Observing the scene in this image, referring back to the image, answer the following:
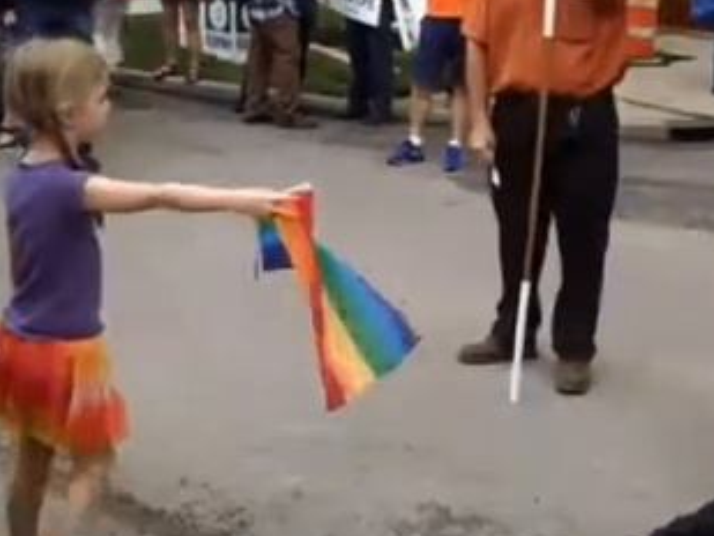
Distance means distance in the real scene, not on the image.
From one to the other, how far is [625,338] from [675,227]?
2.53m

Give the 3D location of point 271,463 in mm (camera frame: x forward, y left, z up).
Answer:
(5968, 256, -585)

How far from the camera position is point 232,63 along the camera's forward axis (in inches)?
636

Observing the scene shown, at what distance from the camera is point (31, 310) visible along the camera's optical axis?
4.48 meters

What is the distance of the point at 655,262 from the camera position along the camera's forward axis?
890 centimetres

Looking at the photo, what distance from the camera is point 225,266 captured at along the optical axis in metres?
8.70

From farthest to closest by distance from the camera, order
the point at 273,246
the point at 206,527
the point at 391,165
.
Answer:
the point at 391,165 → the point at 206,527 → the point at 273,246

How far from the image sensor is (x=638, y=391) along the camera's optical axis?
6.67 m

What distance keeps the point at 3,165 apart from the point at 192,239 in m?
2.77

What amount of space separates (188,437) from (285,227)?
2.10 metres

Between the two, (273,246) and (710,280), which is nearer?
(273,246)

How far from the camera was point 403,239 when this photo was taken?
9481 mm

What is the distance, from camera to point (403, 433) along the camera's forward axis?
625 cm

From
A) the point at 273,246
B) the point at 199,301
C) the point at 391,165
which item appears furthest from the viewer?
the point at 391,165

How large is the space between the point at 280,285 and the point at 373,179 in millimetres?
3251

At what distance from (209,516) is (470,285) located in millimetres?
3019

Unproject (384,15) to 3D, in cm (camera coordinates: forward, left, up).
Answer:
(1344, -19, 171)

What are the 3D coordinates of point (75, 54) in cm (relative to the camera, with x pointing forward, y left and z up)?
(432, 61, 46)

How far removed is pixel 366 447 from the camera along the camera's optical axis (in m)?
6.10

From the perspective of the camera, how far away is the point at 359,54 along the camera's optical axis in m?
13.9

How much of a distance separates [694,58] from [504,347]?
11142 millimetres

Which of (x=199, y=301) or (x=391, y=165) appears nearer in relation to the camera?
(x=199, y=301)
